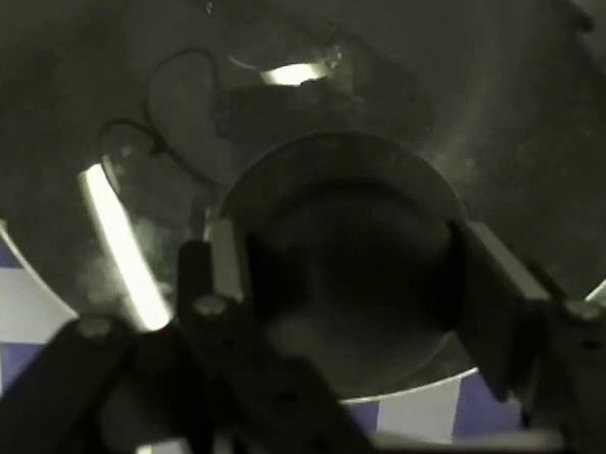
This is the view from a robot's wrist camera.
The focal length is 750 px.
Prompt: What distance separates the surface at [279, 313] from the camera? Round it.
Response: About 16 centimeters

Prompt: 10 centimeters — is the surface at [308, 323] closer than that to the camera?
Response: No

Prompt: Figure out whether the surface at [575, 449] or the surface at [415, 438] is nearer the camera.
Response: The surface at [575, 449]

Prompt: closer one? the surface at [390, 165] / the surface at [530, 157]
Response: The surface at [390, 165]

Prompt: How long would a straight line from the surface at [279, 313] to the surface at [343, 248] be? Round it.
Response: About 2 centimeters

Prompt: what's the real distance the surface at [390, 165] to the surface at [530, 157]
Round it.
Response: About 6 centimeters

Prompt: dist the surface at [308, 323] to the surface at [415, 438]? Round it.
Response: About 28 centimeters

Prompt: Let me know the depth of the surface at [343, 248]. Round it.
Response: About 16 centimeters

